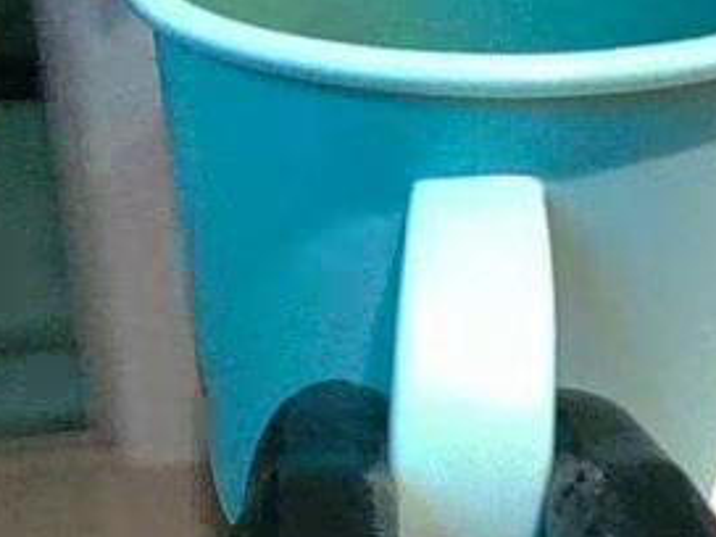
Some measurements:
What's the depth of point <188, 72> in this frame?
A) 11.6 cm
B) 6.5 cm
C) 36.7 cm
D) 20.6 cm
A) 11.6 cm
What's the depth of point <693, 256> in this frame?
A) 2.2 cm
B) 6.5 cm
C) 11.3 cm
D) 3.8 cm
C) 11.3 cm
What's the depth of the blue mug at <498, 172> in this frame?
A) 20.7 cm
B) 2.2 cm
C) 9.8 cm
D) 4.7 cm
C) 9.8 cm
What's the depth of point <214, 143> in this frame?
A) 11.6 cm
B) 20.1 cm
A) 11.6 cm
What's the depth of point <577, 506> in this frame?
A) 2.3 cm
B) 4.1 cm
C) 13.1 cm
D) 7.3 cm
D) 7.3 cm
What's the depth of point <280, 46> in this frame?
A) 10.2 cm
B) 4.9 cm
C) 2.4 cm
A) 10.2 cm
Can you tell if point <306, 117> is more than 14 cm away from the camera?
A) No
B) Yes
A) No
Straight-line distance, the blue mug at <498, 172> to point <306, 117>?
1.9 cm
